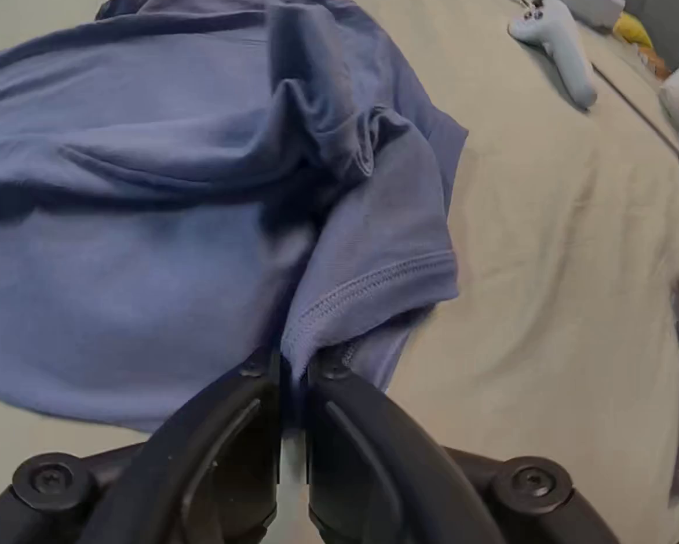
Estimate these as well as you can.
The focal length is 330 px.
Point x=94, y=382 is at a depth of 10.5 centimetres.
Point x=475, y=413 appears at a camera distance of 12.2 centimetres.
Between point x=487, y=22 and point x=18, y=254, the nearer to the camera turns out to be point x=18, y=254.
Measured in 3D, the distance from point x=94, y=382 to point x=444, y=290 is 14.7 centimetres.
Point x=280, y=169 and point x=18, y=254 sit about 14.3 centimetres from each other.
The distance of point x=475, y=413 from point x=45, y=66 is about 35.0 centimetres.
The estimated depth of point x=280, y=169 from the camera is 12.9 centimetres.
